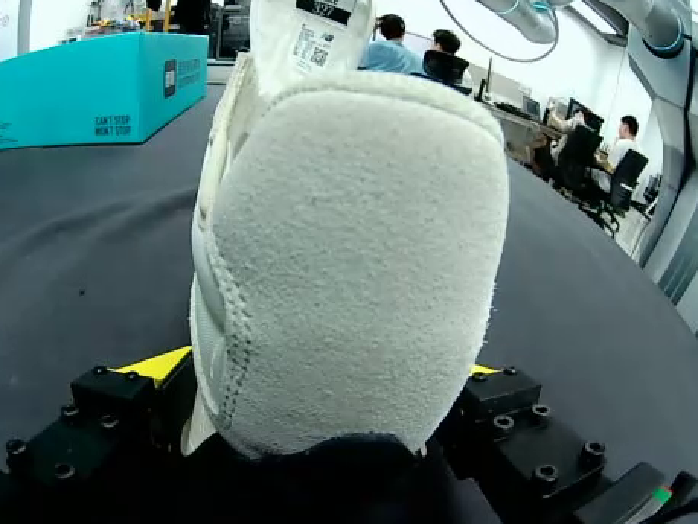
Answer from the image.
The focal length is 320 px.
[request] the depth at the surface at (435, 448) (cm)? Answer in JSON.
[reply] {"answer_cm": 10.9}
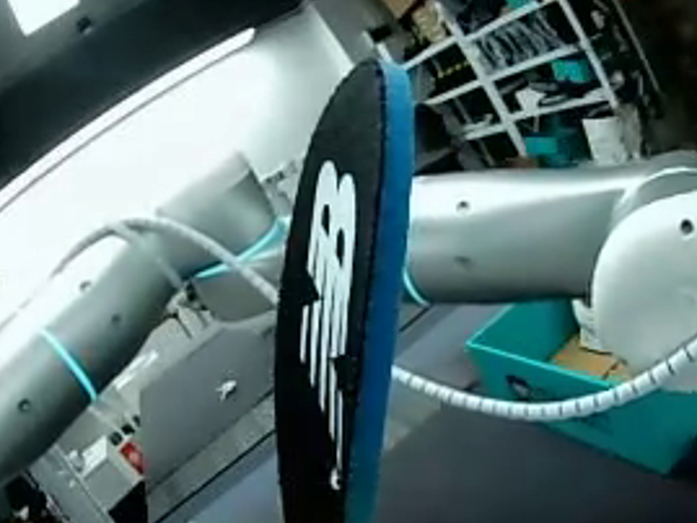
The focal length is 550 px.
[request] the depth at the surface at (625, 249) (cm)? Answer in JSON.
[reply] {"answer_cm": 23.8}
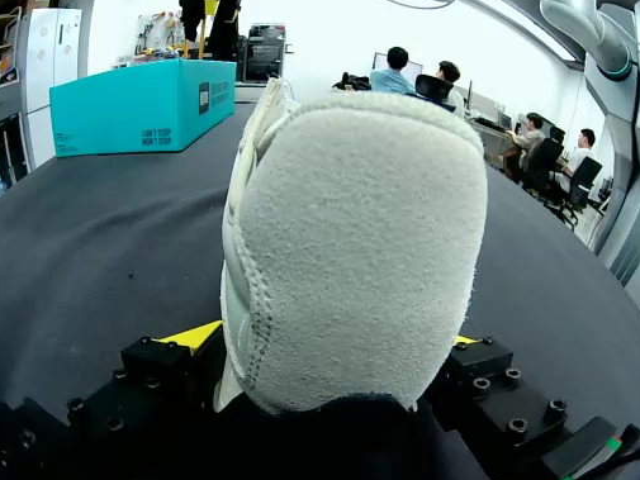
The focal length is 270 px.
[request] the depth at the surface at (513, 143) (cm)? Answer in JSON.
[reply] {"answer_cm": 250.7}
